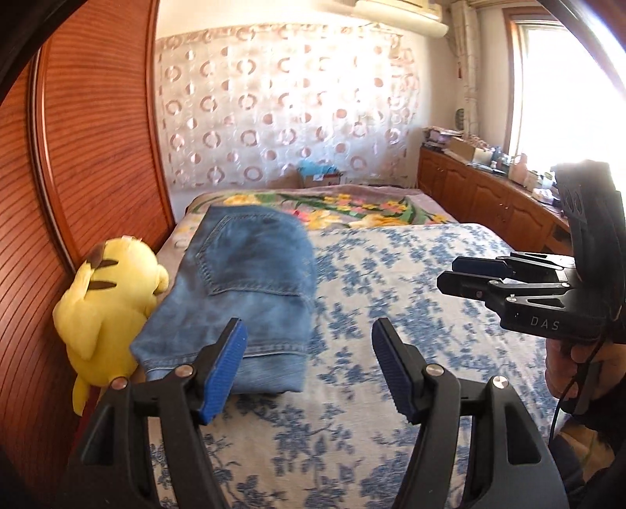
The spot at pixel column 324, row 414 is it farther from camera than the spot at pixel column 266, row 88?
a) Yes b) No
b)
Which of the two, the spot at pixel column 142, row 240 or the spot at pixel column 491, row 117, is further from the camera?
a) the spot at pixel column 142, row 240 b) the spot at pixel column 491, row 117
b)
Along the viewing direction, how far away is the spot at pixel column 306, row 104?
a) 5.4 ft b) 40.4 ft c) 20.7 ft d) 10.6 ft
a)
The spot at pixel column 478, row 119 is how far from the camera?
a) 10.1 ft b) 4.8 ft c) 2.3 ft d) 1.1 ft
b)
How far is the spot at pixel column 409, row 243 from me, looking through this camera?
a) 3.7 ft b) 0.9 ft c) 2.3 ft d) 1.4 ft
d)
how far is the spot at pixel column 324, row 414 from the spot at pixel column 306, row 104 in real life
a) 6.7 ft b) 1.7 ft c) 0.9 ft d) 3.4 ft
a)
